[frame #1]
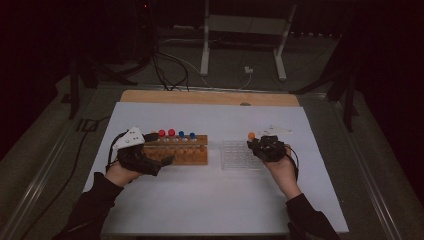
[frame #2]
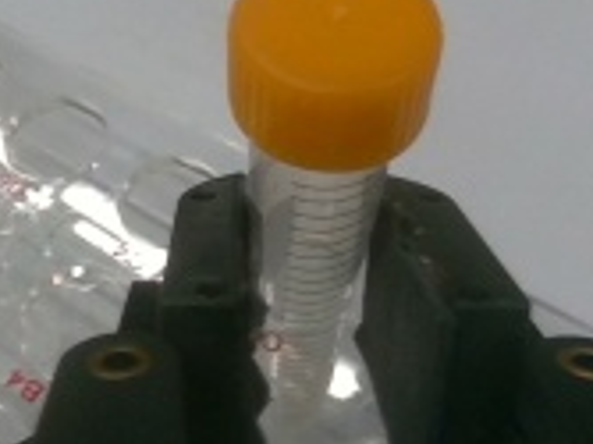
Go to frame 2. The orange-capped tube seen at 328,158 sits 63 millimetres from the camera.
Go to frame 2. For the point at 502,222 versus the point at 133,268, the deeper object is the point at 502,222.
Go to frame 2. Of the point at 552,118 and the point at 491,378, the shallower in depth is the point at 491,378.
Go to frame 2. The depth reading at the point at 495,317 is 75 millimetres.
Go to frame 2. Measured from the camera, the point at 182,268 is 79 millimetres away.
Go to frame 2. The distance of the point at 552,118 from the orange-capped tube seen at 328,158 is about 182 millimetres.
